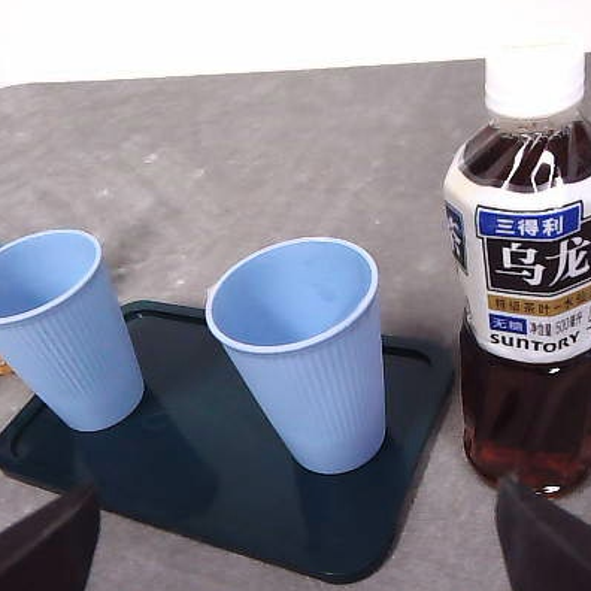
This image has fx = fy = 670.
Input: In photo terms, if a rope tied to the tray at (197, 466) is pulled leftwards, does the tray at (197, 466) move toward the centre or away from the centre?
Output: away from the centre
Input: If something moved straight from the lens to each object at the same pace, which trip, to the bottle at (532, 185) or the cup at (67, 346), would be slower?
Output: the cup
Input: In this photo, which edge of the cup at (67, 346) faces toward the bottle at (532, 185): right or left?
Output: right
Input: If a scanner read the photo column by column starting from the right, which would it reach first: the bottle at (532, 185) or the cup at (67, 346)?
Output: the bottle
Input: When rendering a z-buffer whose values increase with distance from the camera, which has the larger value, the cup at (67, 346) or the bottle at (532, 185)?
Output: the cup
